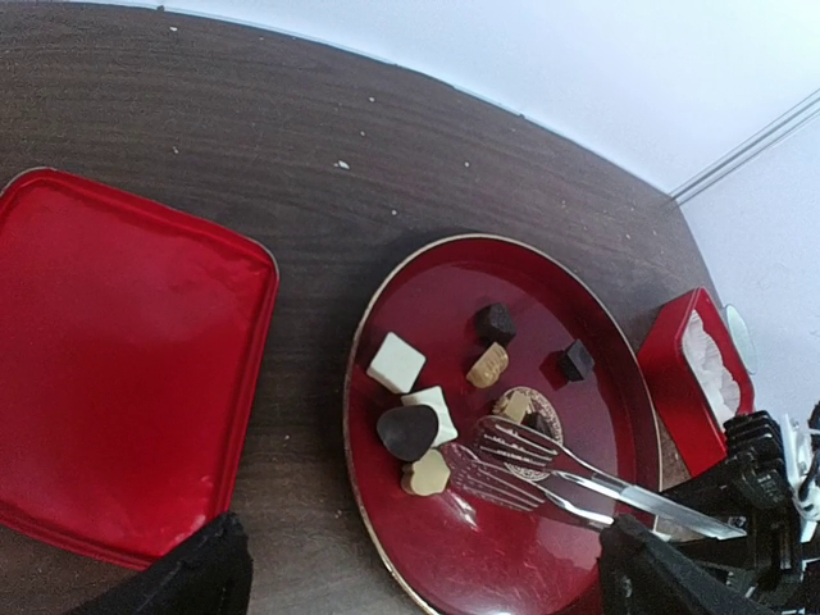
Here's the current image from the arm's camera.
Could you work out the full three-part move from my fingertips to the red lid near 137,304? No need to be exact. Use a full sentence.
Answer:
My fingers reach the red lid near 137,304 once I move 6 in left, 1 in up and 5 in forward.
Tell me the sideways offset of the red box near 679,397 relative to the end effector. No need to be exact. Use a full sentence.
Answer:
Measured sideways from the fingers, the position of the red box near 679,397 is 10 in right.
What move in the plane at right angles to the fingers makes the tool tip face the round red tray near 468,556 head-on? No need to be exact. Use a full sentence.
Answer:
For a straight-on approach to the round red tray near 468,556, shift the end effector 1 in right and 6 in down.
How far away is the white cube near 397,364 from the hand's fingertips? No need to be exact. Use a full sentence.
Answer:
Measured from the fingertips, the white cube near 397,364 is 6 in away.
How far does the TCP still need to travel forward to reach the level of the red box near 679,397? No need to be exact. Use a full sentence.
Answer:
The axial distance from the jaws to the red box near 679,397 is 10 in.
